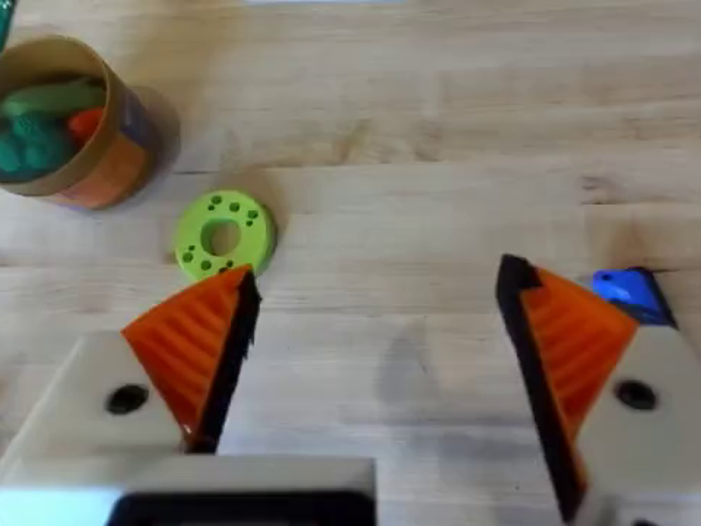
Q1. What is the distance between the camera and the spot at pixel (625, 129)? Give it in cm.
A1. Relative to the camera, the spot at pixel (625, 129) sits at a depth of 45.7 cm.

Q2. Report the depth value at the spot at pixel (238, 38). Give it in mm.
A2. The spot at pixel (238, 38) sits 548 mm from the camera.

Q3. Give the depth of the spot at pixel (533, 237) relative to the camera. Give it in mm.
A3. In this image, the depth of the spot at pixel (533, 237) is roughly 449 mm.

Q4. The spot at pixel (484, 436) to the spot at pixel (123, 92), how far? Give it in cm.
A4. The estimated distance from the spot at pixel (123, 92) to the spot at pixel (484, 436) is 41.4 cm.

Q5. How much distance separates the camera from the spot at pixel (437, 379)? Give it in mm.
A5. From the lens, the spot at pixel (437, 379) is about 435 mm away.

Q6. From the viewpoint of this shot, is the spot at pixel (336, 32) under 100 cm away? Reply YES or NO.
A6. YES

